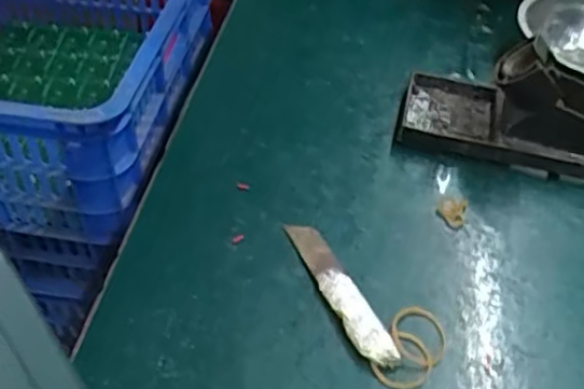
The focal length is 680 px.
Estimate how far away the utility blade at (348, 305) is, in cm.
37.1
